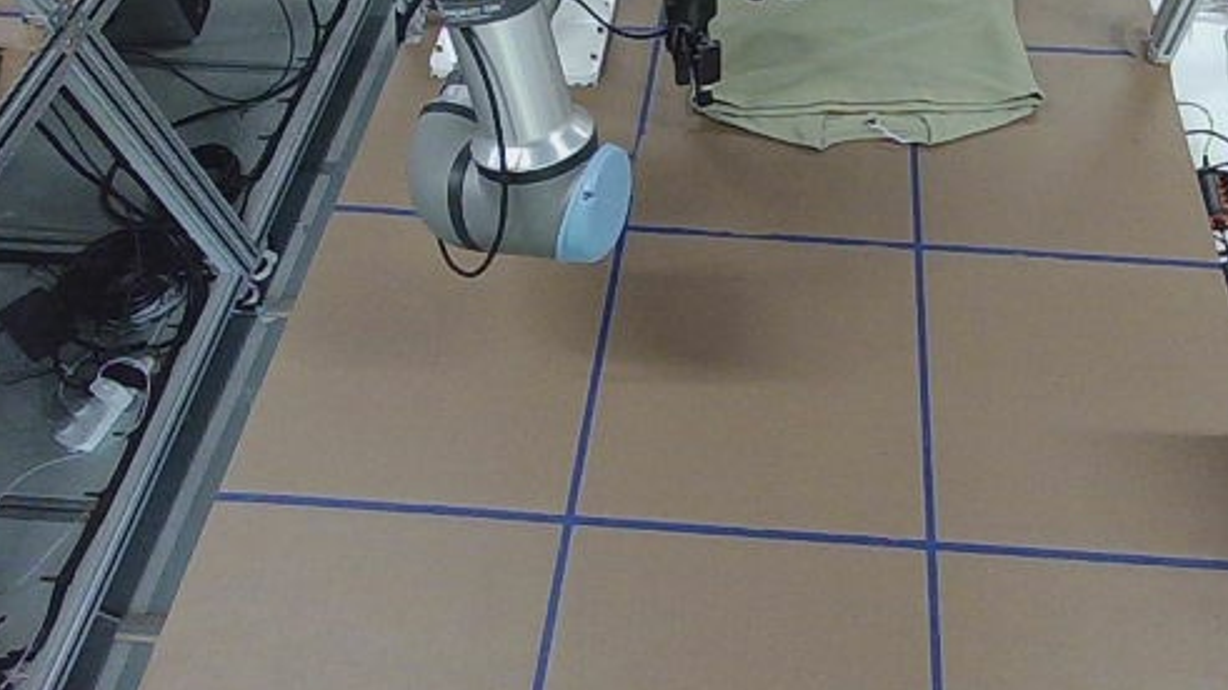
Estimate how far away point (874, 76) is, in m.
1.414
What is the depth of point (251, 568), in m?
0.989
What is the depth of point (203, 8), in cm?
251.4
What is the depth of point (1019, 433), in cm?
108.3
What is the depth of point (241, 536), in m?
1.008
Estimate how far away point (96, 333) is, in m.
1.955
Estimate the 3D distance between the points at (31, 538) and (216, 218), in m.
0.697
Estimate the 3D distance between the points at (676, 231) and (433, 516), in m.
0.469
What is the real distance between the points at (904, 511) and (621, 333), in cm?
40.2
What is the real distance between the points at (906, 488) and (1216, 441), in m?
0.371
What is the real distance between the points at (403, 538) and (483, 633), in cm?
14.2
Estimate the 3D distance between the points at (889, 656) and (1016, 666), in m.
0.128
